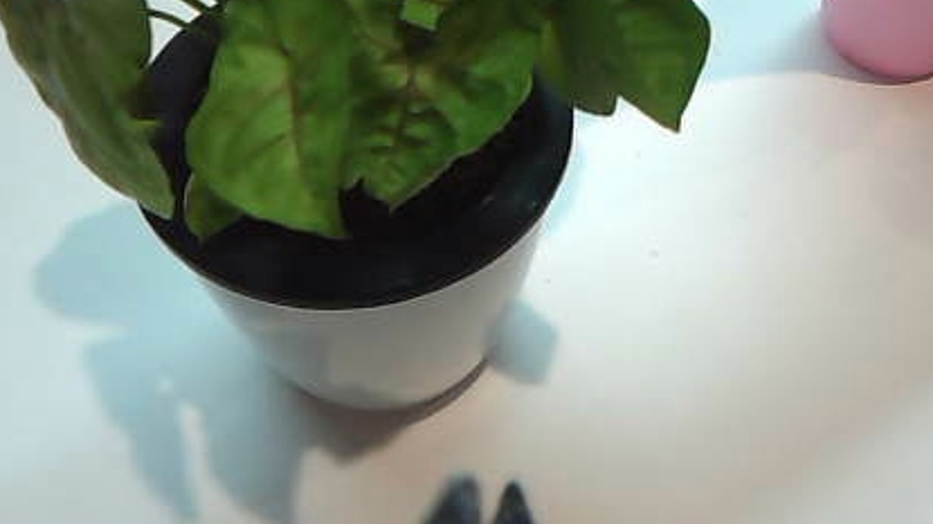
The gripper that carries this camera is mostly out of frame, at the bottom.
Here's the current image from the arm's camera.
By how much should the gripper move forward to bring its tips level with the potted plant near [356, 52]?
=> 14.1cm
Work out how far left or right the potted plant near [356, 52] is from the claw.
=> Left 4.4cm
